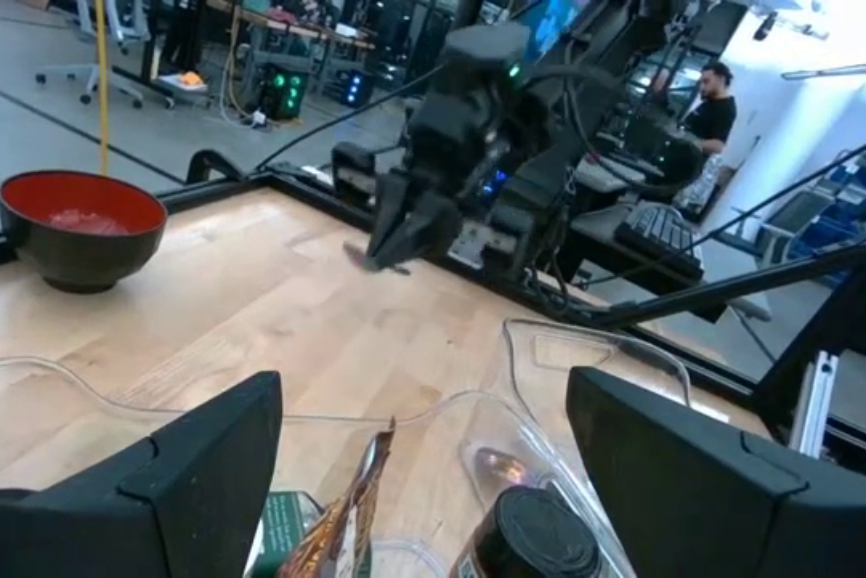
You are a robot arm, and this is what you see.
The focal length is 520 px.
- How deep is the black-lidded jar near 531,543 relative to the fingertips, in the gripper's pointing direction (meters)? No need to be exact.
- about 0.05 m
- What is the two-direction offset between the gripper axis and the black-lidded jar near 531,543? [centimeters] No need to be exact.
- 5 cm right, 10 cm down
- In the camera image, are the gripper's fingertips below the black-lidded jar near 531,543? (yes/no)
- no
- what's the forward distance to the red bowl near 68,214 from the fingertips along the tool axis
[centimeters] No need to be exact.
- about 32 cm
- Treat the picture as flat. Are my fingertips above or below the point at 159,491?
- above
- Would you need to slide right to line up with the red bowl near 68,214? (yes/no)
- no
